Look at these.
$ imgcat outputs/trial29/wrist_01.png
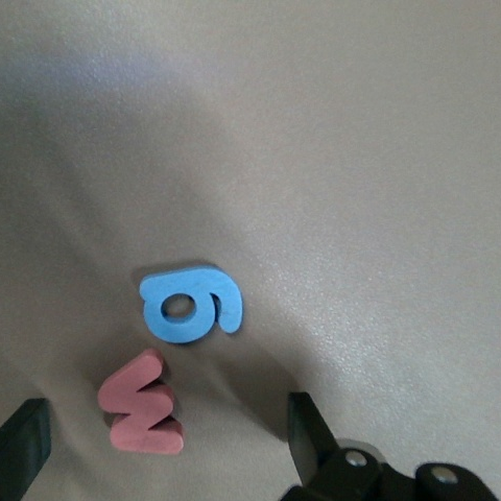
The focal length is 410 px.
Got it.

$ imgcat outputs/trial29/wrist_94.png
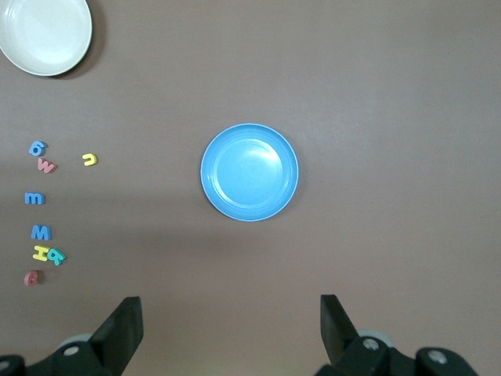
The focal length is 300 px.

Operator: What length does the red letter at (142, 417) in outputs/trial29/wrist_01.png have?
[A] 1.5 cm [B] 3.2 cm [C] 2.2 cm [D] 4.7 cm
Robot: B
